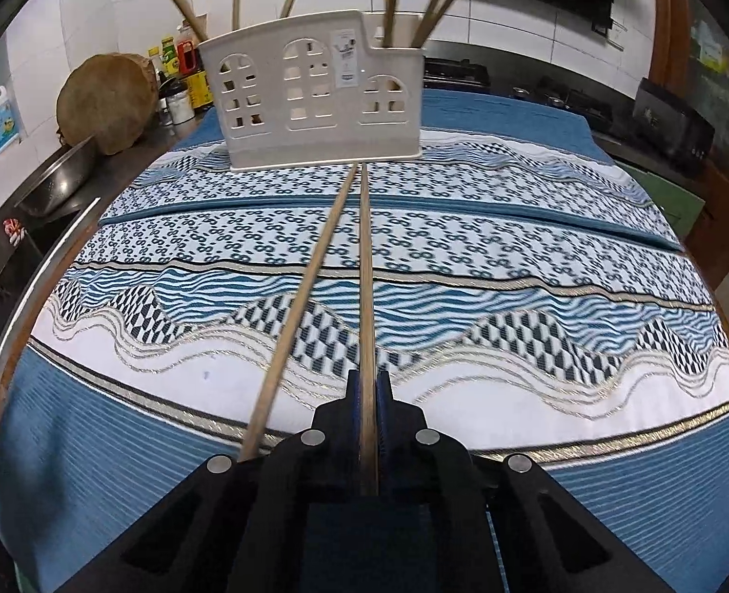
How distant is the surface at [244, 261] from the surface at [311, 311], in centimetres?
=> 6.5
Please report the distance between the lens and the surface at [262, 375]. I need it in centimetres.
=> 13.6
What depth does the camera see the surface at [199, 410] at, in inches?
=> 4.9
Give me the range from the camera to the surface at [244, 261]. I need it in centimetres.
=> 18.5
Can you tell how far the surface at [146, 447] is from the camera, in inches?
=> 4.3
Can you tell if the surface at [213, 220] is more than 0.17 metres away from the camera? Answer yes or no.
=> Yes.
